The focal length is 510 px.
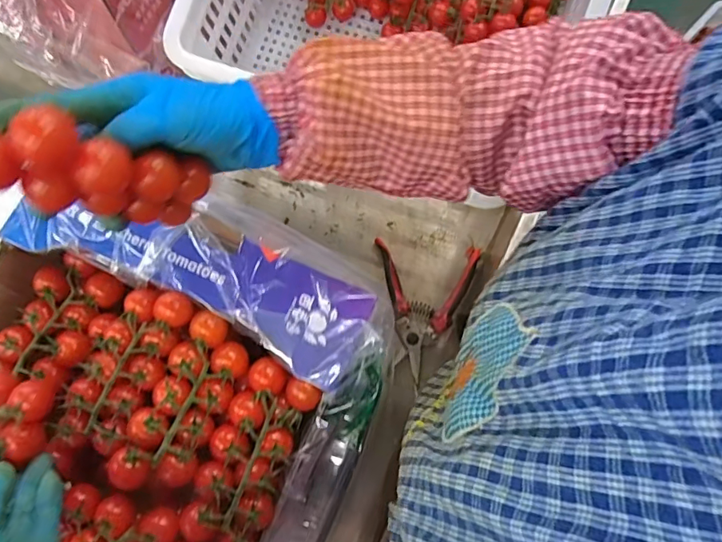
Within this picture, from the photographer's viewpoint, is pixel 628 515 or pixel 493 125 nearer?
pixel 628 515

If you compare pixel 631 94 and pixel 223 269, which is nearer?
pixel 631 94

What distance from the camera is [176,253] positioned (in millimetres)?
385

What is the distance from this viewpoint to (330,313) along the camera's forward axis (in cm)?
38.3

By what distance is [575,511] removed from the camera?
0.19 m

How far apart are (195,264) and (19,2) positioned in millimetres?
399

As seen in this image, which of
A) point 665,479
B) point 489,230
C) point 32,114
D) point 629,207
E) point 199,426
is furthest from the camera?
point 489,230

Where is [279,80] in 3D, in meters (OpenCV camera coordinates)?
(-0.050, -0.116, 0.305)

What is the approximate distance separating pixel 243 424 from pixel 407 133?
231 mm

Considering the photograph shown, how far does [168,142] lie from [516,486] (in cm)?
24.1

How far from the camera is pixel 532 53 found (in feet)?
1.04

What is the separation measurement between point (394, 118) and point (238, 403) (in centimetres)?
22.9

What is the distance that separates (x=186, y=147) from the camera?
28.3 centimetres

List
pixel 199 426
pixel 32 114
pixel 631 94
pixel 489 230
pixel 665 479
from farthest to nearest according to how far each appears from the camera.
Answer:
pixel 489 230, pixel 199 426, pixel 631 94, pixel 32 114, pixel 665 479

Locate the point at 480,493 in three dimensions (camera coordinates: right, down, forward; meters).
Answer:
(0.050, 0.095, 0.219)

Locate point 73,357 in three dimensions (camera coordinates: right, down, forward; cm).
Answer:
(-23.6, 7.1, 39.8)

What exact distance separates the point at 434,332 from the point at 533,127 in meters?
0.31

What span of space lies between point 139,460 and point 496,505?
0.807 feet

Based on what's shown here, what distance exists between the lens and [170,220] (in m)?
0.33

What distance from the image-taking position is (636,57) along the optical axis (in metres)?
0.29

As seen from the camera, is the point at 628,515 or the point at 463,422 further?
the point at 463,422

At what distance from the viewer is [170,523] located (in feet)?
1.15

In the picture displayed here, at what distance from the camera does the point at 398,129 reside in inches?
12.03
